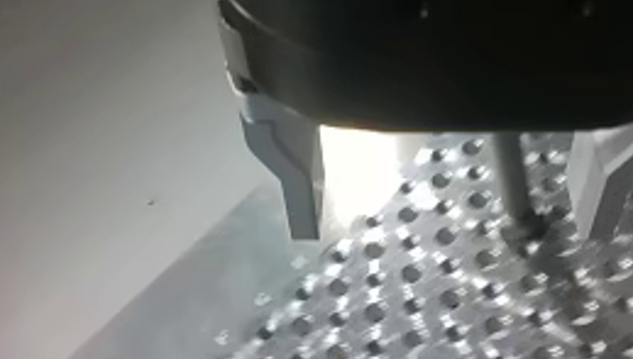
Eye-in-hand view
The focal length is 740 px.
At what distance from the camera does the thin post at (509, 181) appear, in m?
0.248
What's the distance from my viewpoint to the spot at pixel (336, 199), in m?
0.310
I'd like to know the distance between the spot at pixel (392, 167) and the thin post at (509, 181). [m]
0.071
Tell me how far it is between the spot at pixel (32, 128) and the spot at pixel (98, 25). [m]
0.369
